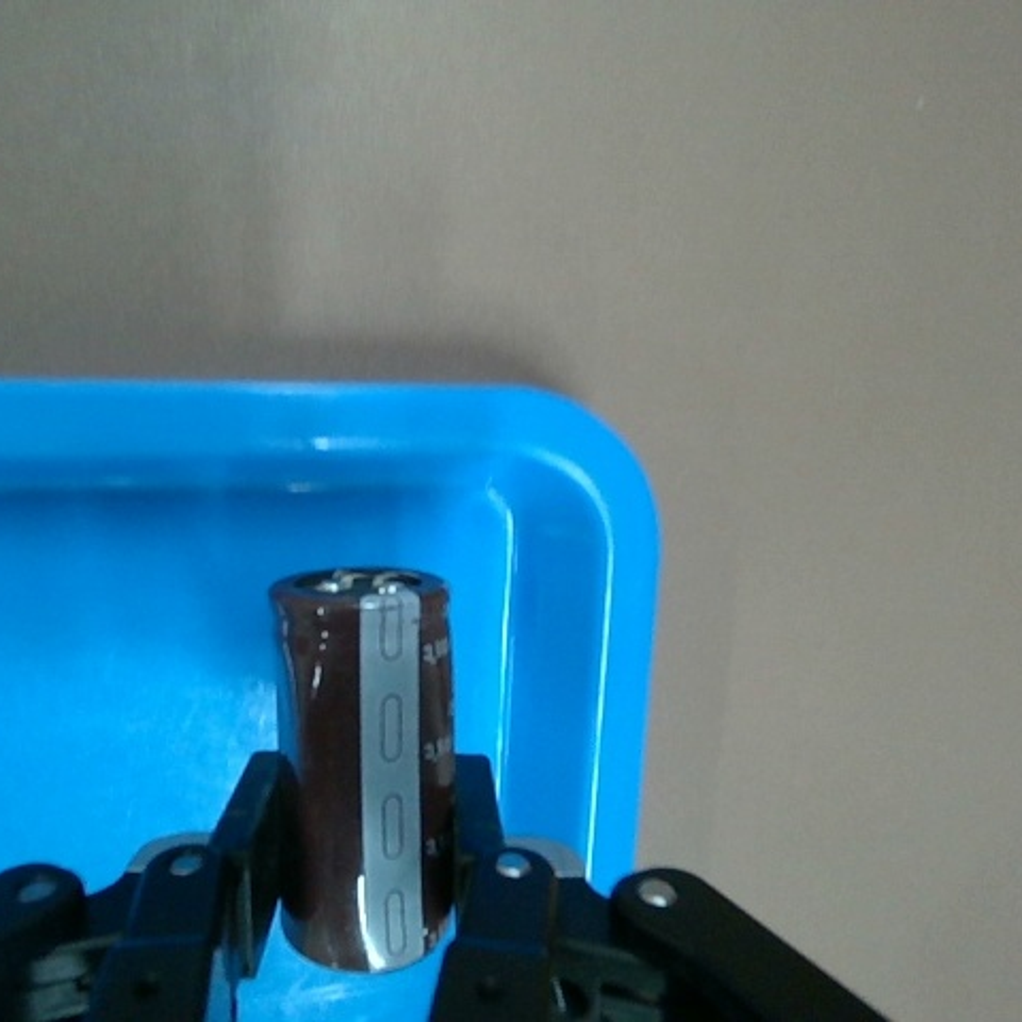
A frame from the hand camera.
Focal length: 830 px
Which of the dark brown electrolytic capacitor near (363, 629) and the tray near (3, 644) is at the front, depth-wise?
The dark brown electrolytic capacitor
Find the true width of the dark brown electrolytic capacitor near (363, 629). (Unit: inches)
1.0 inches
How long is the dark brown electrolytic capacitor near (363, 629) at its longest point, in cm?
6.2 centimetres
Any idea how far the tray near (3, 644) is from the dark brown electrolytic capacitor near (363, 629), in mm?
102 millimetres
